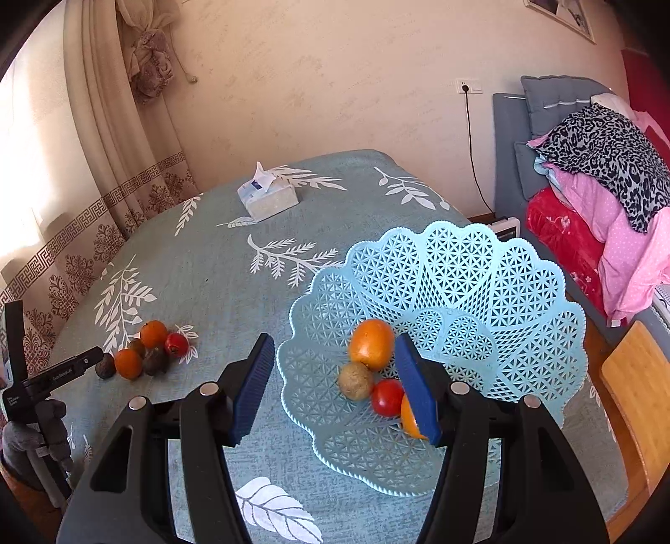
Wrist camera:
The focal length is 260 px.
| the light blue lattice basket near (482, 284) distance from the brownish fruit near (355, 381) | 0.139 m |
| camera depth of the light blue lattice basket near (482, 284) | 0.201 m |
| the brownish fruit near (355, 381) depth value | 0.164 m |
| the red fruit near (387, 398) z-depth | 0.154 m |
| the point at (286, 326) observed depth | 0.256 m |
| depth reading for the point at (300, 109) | 1.027 m |
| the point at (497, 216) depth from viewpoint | 1.421 m |
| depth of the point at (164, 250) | 0.477 m |
